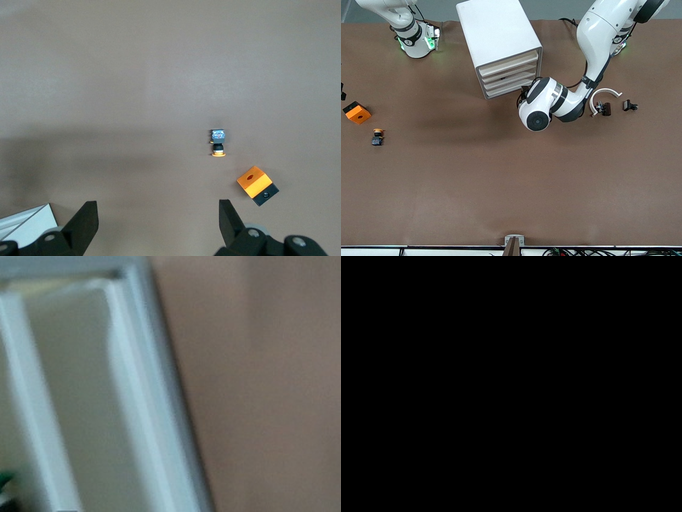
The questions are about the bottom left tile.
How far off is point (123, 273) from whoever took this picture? Roughly 288mm.
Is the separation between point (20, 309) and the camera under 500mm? Yes.
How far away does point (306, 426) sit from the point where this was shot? Roughly 236mm.
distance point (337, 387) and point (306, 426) Roughly 29mm.
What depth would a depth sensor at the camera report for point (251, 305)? Roughly 245mm.
